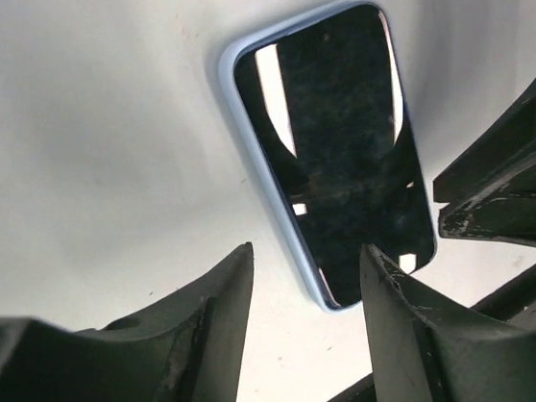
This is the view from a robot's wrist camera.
| the phone case at <251, 134> horizontal side vs hand | Left |
| viewer distance to the phone case at <251, 134> | 6 inches |
